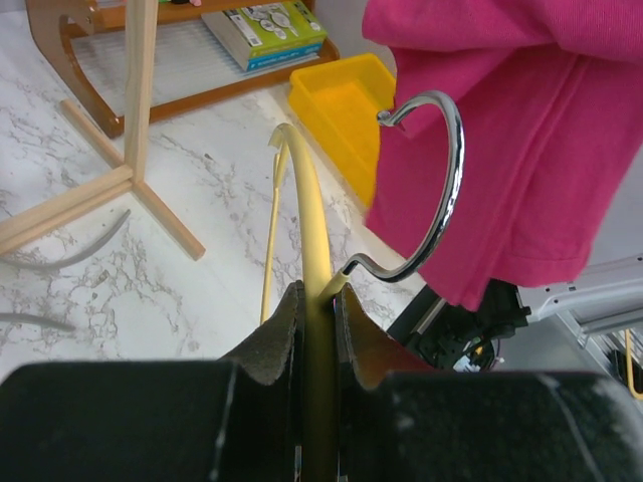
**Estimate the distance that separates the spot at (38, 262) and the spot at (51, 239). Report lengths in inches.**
1.2 in

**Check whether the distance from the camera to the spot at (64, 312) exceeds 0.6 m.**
no

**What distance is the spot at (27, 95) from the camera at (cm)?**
51.6 cm

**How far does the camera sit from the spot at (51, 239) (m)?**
0.458 m

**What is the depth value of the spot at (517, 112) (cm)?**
35.9 cm

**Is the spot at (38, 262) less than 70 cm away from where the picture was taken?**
yes

